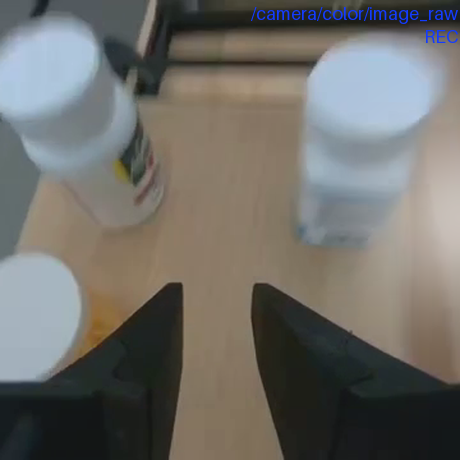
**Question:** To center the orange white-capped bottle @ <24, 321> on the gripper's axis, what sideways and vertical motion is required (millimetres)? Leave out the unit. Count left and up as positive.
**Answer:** (63, -18)

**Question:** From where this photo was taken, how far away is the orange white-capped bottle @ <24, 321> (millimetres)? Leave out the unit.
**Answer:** 136

